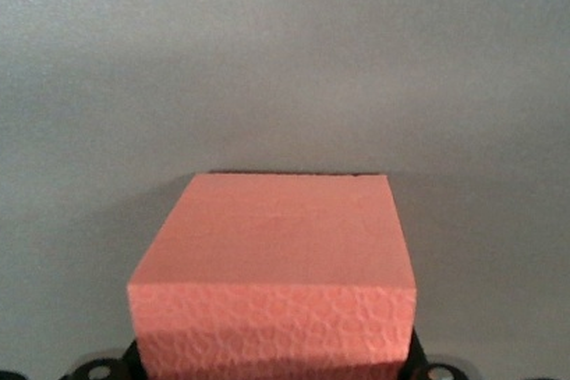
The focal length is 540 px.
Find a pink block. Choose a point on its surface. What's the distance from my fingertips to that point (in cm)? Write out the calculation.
Where the fingertips would meet: pixel (284, 340), depth: about 16.4 cm
Pink block: pixel (272, 291), depth: about 11.1 cm
Ahead = object depth - fingertip depth = 11.1 - 16.4 = -5.3 cm
Right of the fingertips: about 0.1 cm
Down from the fingertips: about -3.0 cm
Total distance = sqrt(ahead^2 + right^2 + down^2) = sqrt((-5.3)^2 + 0.1^2 + (-3.0)^2) = 6.1 cm
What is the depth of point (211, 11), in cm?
15.9
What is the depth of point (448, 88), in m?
0.164
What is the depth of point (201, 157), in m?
0.172
